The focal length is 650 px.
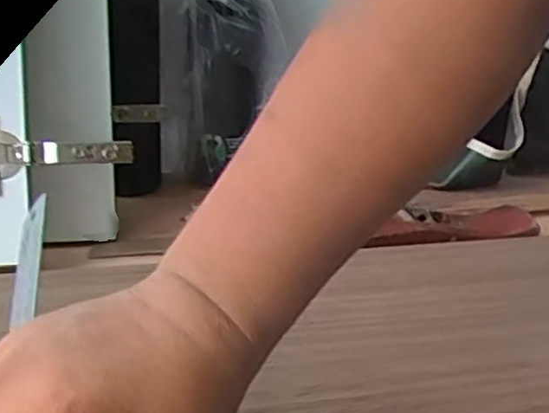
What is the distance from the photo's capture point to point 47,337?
0.721 feet

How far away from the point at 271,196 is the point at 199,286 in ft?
0.145

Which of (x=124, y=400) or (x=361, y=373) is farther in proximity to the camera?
(x=361, y=373)

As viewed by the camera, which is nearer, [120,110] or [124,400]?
[124,400]

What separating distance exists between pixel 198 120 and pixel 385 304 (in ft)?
1.210

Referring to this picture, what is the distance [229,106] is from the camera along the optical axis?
2.377 feet

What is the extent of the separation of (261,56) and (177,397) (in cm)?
52.9

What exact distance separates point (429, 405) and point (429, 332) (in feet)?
0.250

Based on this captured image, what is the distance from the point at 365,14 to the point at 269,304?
125mm

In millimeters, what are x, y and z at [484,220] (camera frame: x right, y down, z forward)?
(194, 13, 607)

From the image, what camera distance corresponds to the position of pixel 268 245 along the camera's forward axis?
24.7 centimetres

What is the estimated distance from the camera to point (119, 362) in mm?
213

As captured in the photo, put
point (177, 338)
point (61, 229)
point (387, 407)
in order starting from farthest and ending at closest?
point (61, 229)
point (387, 407)
point (177, 338)

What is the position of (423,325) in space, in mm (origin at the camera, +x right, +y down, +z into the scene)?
(99, 79, 435)

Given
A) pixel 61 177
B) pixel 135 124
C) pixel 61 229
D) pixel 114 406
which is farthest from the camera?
pixel 135 124

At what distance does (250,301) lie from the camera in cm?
24.1

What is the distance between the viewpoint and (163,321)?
23.3 centimetres

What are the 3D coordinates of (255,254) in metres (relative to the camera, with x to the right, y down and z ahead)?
(-0.007, 0.018, 0.247)

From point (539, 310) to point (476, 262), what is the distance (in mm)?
79

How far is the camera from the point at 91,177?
1.695 ft

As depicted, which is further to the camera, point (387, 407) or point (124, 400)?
point (387, 407)

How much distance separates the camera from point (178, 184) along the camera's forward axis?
770mm

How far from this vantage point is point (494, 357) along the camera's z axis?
16.04 inches
